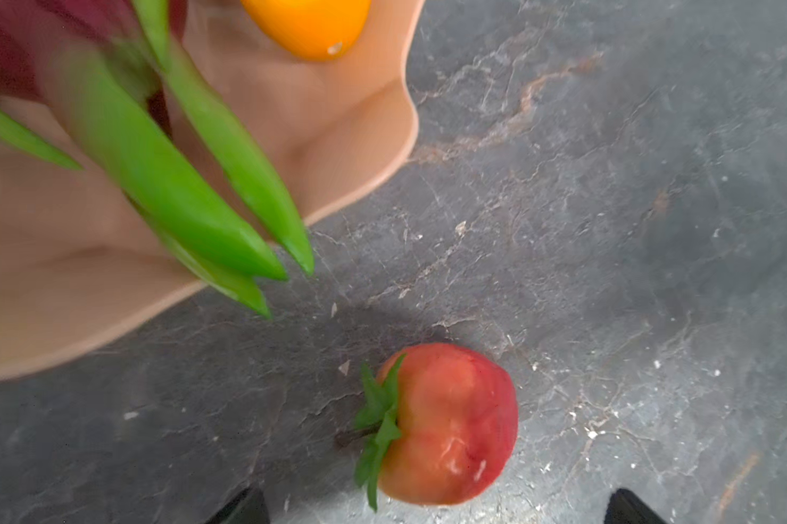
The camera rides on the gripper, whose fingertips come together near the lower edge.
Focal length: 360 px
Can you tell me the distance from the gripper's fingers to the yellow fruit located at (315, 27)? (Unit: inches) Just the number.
5.6
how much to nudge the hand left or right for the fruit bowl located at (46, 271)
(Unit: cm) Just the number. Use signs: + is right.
-10.2
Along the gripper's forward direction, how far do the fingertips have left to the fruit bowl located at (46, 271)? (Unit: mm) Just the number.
29
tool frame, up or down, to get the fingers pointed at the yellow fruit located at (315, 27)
up
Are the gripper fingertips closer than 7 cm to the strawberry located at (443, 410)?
Yes.
